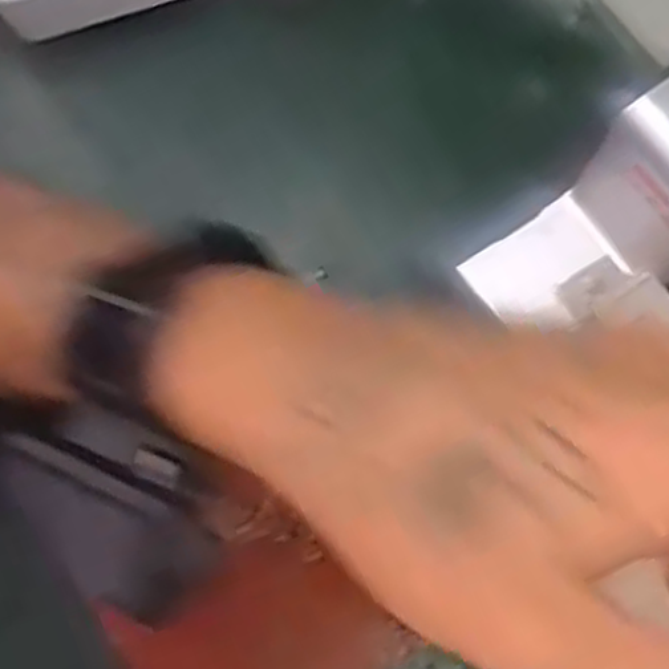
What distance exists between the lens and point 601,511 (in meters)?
0.212

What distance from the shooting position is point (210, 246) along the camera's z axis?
0.274 meters

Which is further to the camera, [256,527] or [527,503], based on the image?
[256,527]

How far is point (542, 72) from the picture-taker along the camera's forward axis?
50.5 cm

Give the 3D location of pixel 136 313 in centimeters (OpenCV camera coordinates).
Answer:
(-4.9, -0.5, 25.3)

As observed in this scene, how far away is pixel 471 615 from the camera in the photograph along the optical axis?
23.0 cm

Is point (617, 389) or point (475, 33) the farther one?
point (475, 33)

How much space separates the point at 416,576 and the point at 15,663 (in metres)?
0.242

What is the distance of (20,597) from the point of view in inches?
16.51

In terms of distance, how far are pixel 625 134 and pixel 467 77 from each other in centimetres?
19.2

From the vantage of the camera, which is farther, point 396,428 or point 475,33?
point 475,33

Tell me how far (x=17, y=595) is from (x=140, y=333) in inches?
8.39

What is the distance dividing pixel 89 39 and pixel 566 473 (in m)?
0.361

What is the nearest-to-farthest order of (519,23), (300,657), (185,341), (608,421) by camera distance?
(608,421) < (185,341) < (300,657) < (519,23)

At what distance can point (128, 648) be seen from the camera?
37.4cm

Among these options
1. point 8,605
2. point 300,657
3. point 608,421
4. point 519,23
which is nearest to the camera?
point 608,421

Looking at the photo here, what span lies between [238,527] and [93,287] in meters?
0.159

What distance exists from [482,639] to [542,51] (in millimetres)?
344

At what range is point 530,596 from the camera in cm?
22.3

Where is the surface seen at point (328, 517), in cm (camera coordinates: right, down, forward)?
(-0.1, 4.1, 23.7)

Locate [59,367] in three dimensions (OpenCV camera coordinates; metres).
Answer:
(-0.071, 0.008, 0.267)

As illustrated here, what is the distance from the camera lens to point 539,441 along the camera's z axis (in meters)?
0.213

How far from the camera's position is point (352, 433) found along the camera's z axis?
22.8 cm
